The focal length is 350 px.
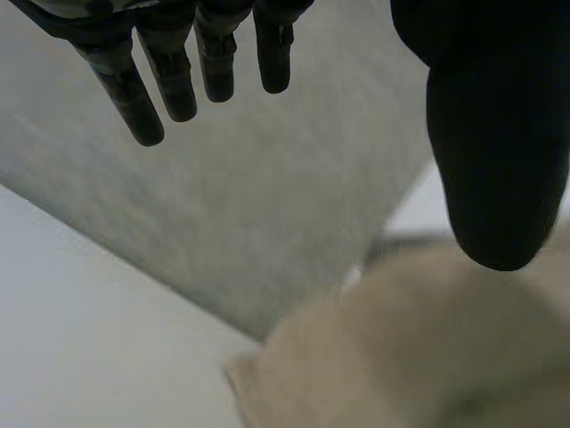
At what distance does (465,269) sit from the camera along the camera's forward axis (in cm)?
27.0

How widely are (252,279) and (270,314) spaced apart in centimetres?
7.2

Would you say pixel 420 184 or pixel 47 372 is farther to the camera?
pixel 420 184

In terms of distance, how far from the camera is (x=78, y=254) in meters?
0.515

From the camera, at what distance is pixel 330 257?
617mm

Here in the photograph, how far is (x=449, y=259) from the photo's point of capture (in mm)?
285

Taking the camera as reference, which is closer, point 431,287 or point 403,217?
point 431,287

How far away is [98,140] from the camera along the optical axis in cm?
54.1

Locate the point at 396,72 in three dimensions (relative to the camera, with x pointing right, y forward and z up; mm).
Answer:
(185, 581, 241)

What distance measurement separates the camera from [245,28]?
542 millimetres

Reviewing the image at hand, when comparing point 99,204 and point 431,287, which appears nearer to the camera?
point 431,287

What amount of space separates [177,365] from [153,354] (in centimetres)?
3.4

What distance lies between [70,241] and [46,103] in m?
0.211

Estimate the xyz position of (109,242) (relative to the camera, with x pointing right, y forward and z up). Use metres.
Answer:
(-0.288, 0.567, -0.042)

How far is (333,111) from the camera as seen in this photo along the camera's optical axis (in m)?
0.578

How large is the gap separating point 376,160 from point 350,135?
0.063 m

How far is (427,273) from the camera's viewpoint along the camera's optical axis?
293 mm

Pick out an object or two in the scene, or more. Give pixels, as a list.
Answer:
- tan garment [419,348]
